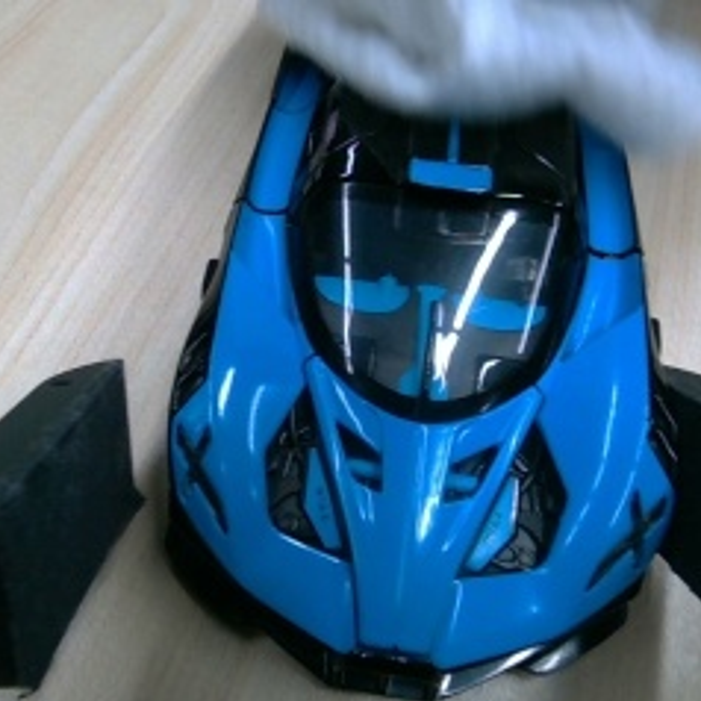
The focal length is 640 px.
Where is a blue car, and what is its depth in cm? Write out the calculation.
Pixel: (425, 452)
Edges: (186, 344), (671, 442)
Apparent size = sqrt((671 - 186)^2 + (442 - 344)^2) = 495 px
Actual size: about 6.2 cm
Depth = focal length * actual size / apparent size = 640 * 6.2 / 495 = 8.0 cm
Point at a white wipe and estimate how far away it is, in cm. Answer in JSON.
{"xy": [446, 57], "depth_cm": 8.3}
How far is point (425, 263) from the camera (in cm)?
8.6
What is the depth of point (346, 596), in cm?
7.2
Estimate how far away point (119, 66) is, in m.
0.152
